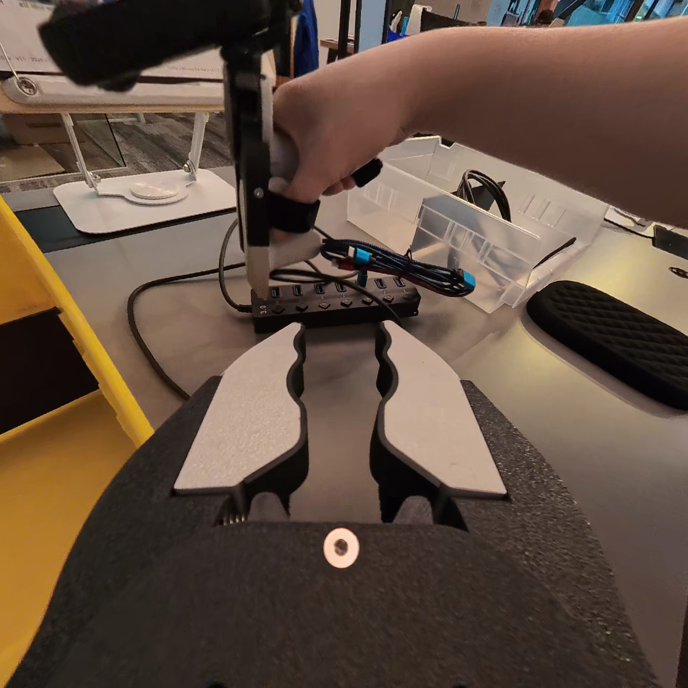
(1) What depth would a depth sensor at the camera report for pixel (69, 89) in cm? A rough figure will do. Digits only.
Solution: 26
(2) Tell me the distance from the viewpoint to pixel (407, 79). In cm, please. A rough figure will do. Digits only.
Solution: 17
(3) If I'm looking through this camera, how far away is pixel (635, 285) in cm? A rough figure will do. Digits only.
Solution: 44
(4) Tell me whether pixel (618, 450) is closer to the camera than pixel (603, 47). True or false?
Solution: False.
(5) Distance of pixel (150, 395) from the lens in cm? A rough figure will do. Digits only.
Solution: 22
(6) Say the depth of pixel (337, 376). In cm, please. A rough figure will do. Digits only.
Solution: 26
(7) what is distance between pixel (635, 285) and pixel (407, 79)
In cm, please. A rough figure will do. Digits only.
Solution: 48
